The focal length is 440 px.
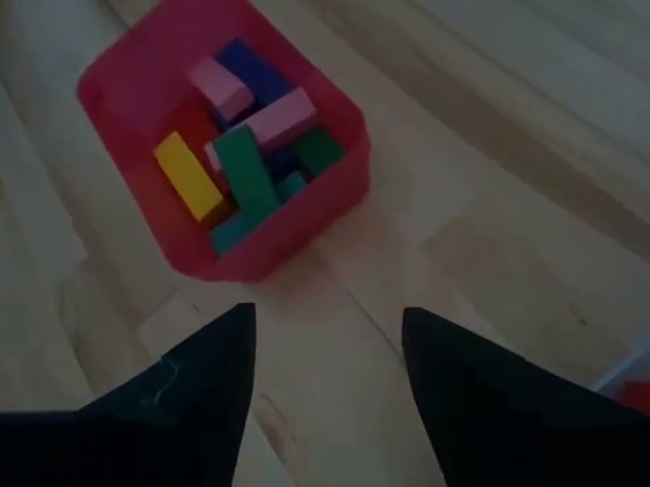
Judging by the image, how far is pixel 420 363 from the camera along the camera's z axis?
9.6cm

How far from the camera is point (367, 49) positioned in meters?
0.311

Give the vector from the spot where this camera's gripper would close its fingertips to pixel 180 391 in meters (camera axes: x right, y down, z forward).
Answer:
(-0.023, 0.002, -0.048)

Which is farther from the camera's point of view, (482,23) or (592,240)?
(482,23)

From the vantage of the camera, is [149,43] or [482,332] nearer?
[482,332]

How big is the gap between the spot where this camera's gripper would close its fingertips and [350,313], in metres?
0.155

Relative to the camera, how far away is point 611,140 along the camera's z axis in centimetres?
25.1

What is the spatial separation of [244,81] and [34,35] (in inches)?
11.42

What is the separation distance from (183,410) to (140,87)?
0.317 metres

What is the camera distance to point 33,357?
317 millimetres

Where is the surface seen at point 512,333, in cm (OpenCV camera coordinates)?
(9.7, 4.7, 23.6)

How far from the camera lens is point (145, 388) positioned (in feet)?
0.204

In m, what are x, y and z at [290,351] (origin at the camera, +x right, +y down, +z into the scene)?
(-0.021, 0.065, 0.266)

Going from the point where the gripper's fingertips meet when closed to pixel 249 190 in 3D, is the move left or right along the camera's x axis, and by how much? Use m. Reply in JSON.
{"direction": "left", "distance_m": 0.048}

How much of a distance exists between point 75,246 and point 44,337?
73mm

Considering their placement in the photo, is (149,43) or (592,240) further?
(149,43)

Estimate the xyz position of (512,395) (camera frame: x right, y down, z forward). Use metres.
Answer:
(0.027, 0.022, 0.065)

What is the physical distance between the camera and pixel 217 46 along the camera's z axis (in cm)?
32.3

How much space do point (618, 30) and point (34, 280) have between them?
0.438 m

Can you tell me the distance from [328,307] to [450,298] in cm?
7.0

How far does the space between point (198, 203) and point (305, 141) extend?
0.083 meters

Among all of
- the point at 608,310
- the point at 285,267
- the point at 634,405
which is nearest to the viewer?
the point at 634,405

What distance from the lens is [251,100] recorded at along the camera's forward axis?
29.3 cm

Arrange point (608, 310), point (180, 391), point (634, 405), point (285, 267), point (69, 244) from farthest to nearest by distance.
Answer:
point (69, 244)
point (285, 267)
point (608, 310)
point (634, 405)
point (180, 391)

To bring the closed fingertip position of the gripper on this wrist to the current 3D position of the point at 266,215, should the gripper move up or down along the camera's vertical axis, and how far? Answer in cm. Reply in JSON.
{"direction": "up", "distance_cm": 3.6}

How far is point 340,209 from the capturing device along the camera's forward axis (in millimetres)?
268

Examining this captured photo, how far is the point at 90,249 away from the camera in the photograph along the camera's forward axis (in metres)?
0.330
